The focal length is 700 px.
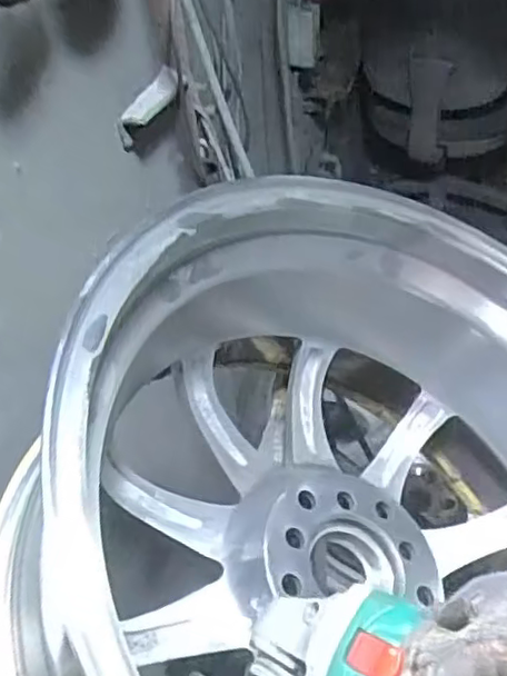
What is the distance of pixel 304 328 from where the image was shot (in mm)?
597

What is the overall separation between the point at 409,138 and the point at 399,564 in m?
1.421

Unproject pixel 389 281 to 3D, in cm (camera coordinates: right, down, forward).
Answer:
(10.8, -4.4, 55.3)

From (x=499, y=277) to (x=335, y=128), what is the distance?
3.860 feet

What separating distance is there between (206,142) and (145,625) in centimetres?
56.4

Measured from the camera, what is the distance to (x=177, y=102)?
0.757 m

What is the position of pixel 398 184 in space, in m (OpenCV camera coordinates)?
(0.388, -0.412, 1.871)

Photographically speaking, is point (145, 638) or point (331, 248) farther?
point (331, 248)

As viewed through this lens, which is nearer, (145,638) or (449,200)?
(145,638)

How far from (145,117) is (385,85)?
1064 mm

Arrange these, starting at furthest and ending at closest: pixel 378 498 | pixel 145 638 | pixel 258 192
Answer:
pixel 378 498
pixel 258 192
pixel 145 638

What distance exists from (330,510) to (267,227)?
8.13 inches

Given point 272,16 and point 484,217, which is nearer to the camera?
point 272,16

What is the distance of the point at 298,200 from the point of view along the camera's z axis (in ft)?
1.590

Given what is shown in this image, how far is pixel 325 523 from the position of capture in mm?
494

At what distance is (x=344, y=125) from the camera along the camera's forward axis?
1.624 metres

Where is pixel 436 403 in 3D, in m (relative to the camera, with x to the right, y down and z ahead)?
(0.158, 0.056, 0.604)

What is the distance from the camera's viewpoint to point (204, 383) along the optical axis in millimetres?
537

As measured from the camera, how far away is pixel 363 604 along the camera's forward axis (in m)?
0.361

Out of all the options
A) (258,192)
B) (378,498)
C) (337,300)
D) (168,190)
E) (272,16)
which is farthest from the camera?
(272,16)

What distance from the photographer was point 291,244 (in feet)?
1.659

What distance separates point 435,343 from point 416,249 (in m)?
0.086

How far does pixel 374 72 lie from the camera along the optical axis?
1558 millimetres
